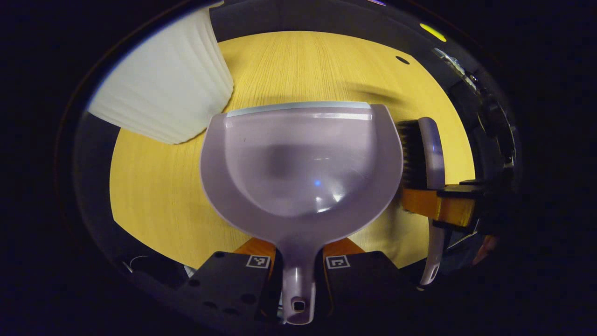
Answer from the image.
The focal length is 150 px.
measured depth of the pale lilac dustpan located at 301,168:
0.14 meters
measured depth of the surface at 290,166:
0.14 meters
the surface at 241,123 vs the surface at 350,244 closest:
The surface at 350,244
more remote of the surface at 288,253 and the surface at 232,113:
The surface at 232,113
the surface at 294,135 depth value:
0.14 meters
